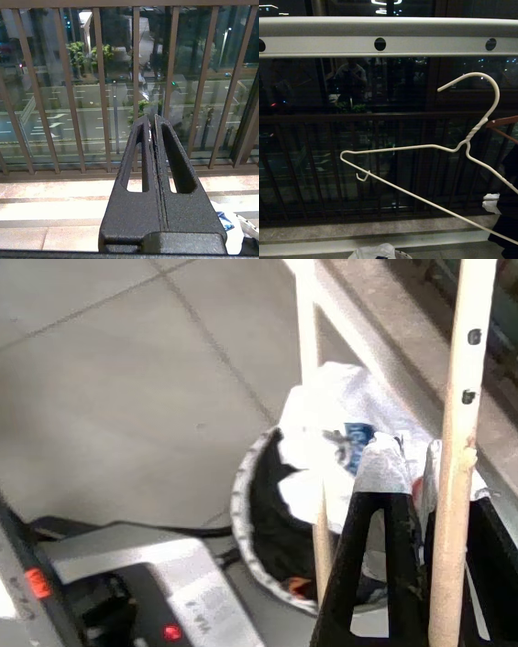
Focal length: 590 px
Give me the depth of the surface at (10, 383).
The surface at (10, 383) sits 4.6 ft from the camera.

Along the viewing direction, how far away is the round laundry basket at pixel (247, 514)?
The distance from the camera to the round laundry basket at pixel (247, 514) comes out to 3.4 ft.

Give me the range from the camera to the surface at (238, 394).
From where the picture was taken, the surface at (238, 394) is about 4.6 ft away.

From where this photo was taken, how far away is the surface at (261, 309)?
Relative to the camera, the surface at (261, 309) sits at a depth of 4.8 ft.

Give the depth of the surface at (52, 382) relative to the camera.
The camera is separated from the surface at (52, 382) by 4.6 ft.

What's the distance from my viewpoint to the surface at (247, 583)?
The camera sees the surface at (247, 583) at a depth of 4.2 ft.

